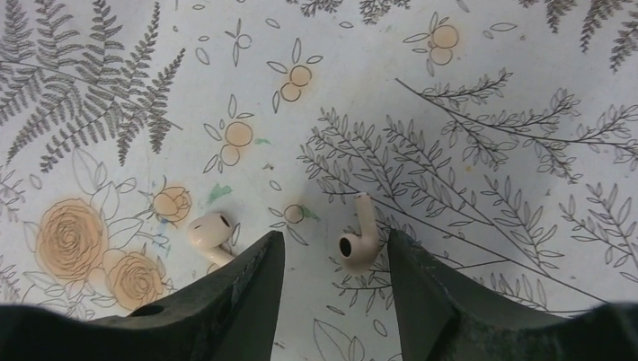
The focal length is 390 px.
The camera depth at the surface at <351, 20> is 16.4 cm.
The camera depth at the surface at <438, 240> is 14.8 cm.
The camera depth at the surface at <285, 297> is 16.1 cm.
